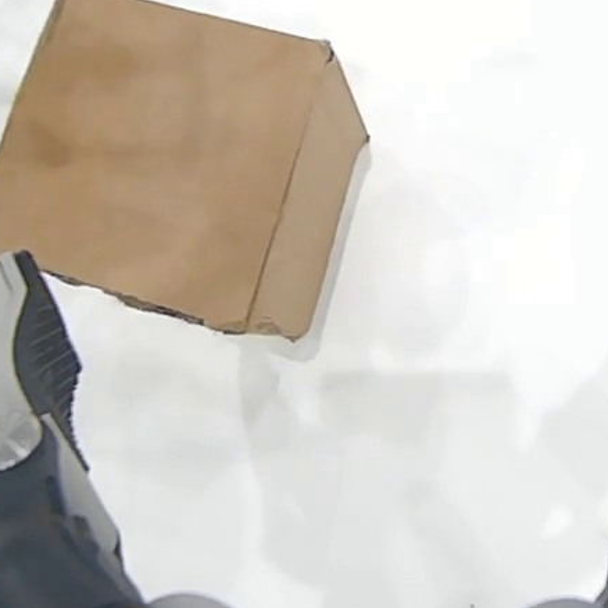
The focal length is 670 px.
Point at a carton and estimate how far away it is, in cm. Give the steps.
Pixel: (165, 160)
Edge pixels: (135, 306), (217, 17)
Size in pixels = sqrt((217 - 135)^2 + (306 - 17)^2) = 300 px
Real size ≈ 8.0 cm
Distance = focal length * real size / size in pixels = 670 * 8.0 / 300 = 17.9 cm
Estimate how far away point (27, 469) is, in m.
0.076
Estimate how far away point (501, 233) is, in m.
0.245
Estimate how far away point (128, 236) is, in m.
0.171
